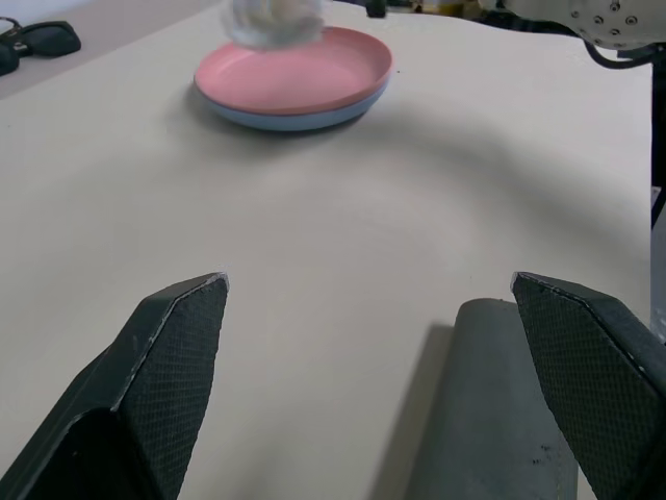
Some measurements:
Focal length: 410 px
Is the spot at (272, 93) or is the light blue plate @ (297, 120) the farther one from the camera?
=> The spot at (272, 93), it's more distant.
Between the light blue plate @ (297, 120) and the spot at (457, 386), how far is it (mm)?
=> 256mm or so.
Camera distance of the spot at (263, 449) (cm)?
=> Somewhere near 17.4cm.
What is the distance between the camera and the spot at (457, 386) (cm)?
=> 17.2cm from the camera.
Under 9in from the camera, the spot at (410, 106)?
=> no
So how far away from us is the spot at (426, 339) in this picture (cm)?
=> About 22.0cm from the camera.
